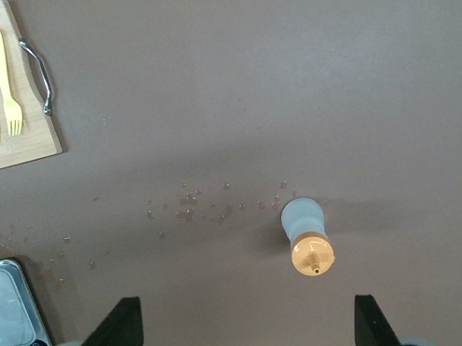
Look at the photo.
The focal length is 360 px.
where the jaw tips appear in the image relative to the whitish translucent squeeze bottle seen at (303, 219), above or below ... below
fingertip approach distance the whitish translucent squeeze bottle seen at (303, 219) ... 35 centimeters
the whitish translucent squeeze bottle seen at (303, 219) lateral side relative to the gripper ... right
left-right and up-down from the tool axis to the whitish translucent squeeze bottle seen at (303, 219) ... right by 6 centimeters, then down by 5 centimeters
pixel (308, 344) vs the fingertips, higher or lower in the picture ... lower
